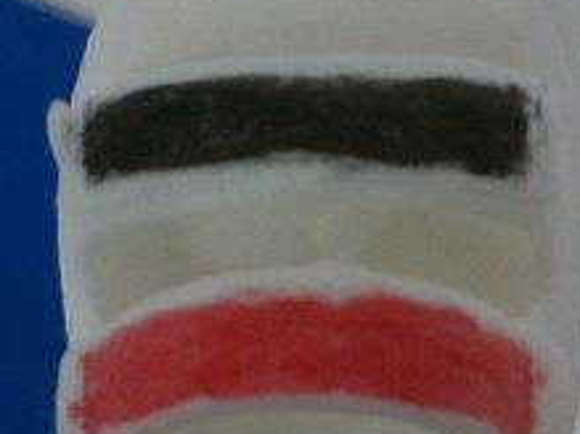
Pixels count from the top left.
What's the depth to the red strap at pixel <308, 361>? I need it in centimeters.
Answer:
9.8 centimeters.
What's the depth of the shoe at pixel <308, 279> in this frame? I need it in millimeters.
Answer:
100 millimeters.
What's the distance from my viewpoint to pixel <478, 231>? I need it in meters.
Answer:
0.106 meters.
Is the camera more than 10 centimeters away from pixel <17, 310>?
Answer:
Yes.
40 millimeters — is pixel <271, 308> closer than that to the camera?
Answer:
No.
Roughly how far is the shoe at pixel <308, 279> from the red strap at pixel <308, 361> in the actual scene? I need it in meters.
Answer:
0.007 meters.
